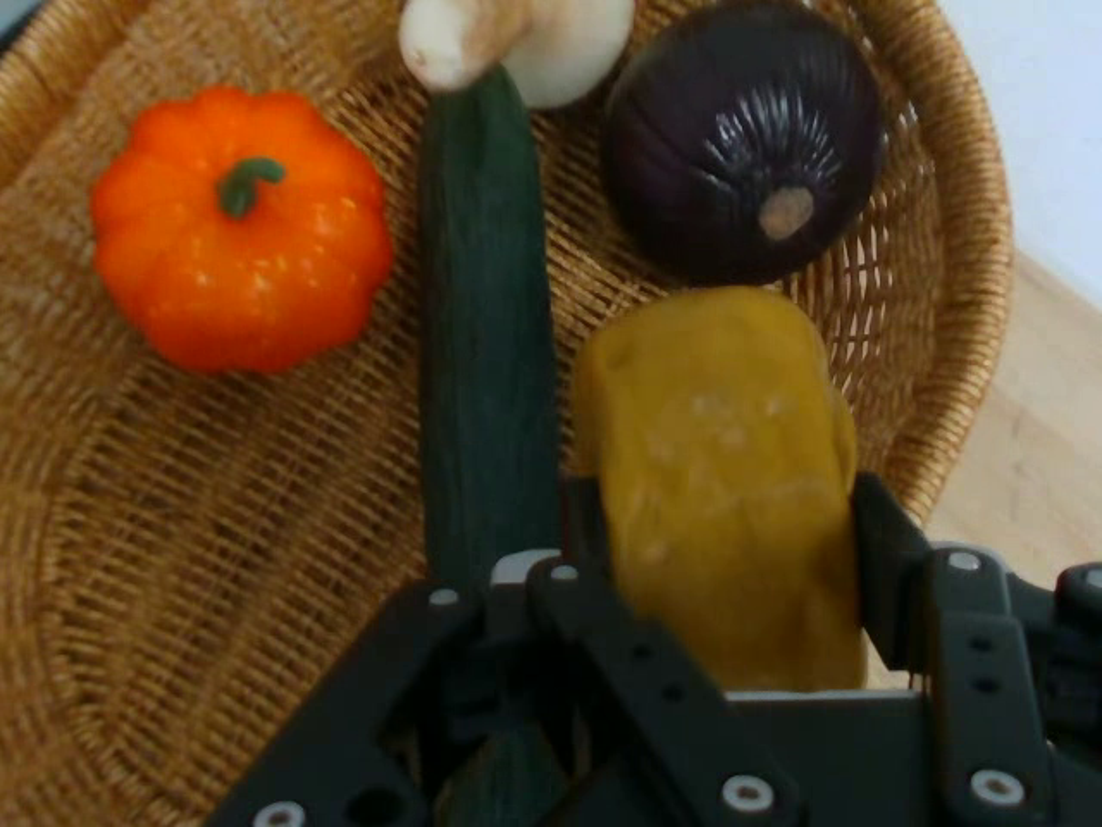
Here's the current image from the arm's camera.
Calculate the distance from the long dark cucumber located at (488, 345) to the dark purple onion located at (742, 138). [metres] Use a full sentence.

Taking depth into account, the long dark cucumber located at (488, 345) and the dark purple onion located at (742, 138) are 0.087 metres apart.

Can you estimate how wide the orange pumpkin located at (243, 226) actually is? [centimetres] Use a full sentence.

A grasp on the orange pumpkin located at (243, 226) requires a jaw opening of about 7.6 centimetres.

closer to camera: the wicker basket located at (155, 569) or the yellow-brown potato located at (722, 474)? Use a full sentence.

Depth-wise, of the wicker basket located at (155, 569) and the yellow-brown potato located at (722, 474), the nearer is the yellow-brown potato.

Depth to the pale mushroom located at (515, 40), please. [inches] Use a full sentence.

The pale mushroom located at (515, 40) has a depth from the camera of 11.9 inches.

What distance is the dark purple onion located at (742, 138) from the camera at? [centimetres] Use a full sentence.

Measured from the camera, the dark purple onion located at (742, 138) is 27.7 centimetres away.

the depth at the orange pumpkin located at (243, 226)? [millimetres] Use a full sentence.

In this image, the depth of the orange pumpkin located at (243, 226) is roughly 273 millimetres.

